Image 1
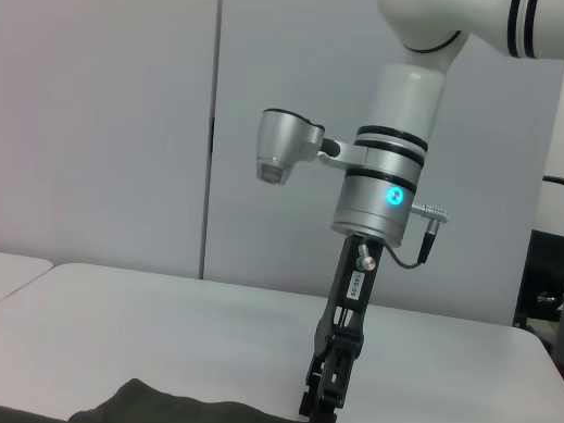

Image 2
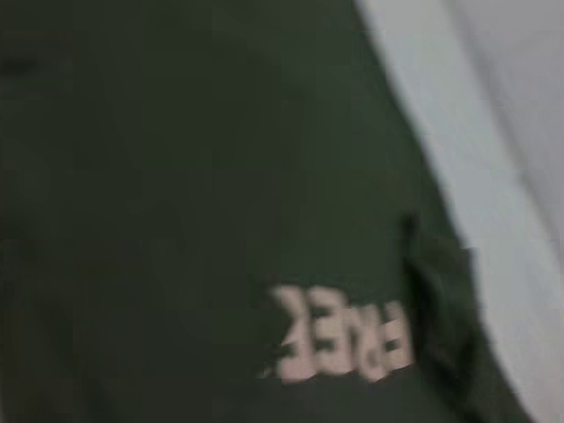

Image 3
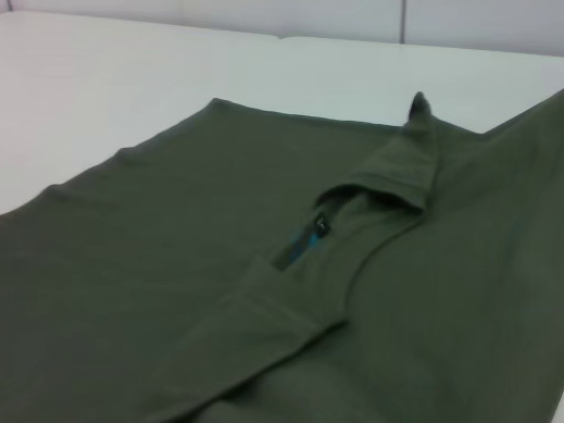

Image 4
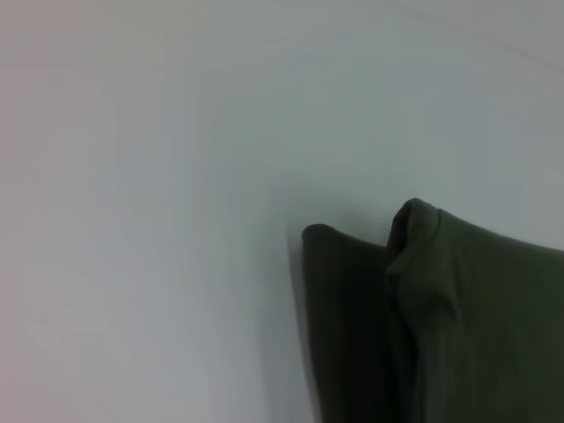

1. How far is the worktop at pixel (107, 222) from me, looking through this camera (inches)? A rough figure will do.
9
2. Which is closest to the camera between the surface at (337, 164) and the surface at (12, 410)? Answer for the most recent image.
surface at (12, 410)
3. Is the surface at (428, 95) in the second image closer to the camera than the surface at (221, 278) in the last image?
no
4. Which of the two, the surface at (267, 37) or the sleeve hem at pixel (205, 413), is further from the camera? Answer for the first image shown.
surface at (267, 37)
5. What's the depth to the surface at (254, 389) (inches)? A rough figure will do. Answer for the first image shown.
23
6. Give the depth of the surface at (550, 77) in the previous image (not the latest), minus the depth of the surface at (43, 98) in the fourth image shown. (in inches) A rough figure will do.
21
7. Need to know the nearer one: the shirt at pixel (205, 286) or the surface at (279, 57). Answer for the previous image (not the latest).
shirt at pixel (205, 286)
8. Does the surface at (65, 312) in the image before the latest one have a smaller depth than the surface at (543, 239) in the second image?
yes
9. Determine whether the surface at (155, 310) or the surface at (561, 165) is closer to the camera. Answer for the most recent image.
surface at (155, 310)
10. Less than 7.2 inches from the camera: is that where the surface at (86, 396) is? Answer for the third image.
no
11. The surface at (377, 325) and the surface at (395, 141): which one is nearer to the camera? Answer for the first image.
surface at (395, 141)
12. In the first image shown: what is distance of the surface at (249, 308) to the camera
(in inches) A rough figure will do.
30
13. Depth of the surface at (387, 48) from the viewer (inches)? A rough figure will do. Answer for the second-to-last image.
37
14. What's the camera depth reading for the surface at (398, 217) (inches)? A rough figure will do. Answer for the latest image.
11
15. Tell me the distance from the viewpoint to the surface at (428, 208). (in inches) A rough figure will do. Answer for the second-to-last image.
19
